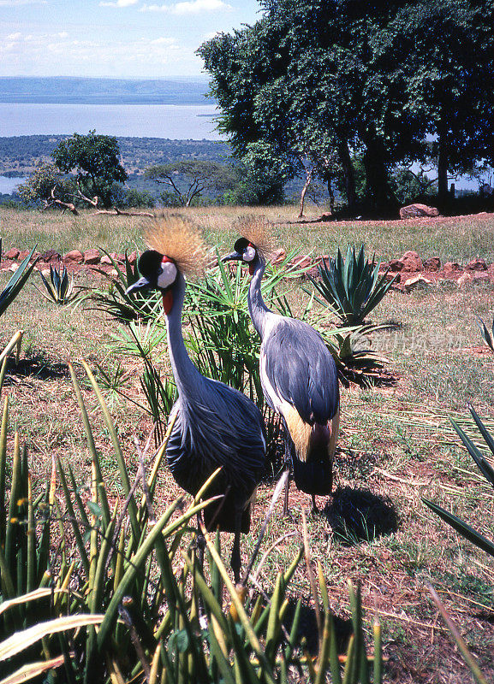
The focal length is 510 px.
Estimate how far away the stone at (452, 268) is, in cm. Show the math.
Endpoints: (442, 268), (462, 268)
True size ≈ 34.1 cm
Size in pixels = 462 - 442 = 20 px
Distance from the camera = focal length * true size / size in pixels = 510 * 34.1 / 20 = 869.5 cm
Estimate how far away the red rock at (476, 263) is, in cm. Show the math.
Endpoints: (464, 265), (487, 265)
True size ≈ 38.3 cm
Size in pixels = 487 - 464 = 23 px
Distance from the camera = focal length * true size / size in pixels = 510 * 38.3 / 23 = 849.3 cm
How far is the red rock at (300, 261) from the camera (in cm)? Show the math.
Endpoints: (291, 261), (311, 261)
True size ≈ 36.8 cm
Size in pixels = 311 - 291 = 20 px
Distance from the camera = focal length * true size / size in pixels = 510 * 36.8 / 20 = 938.4 cm
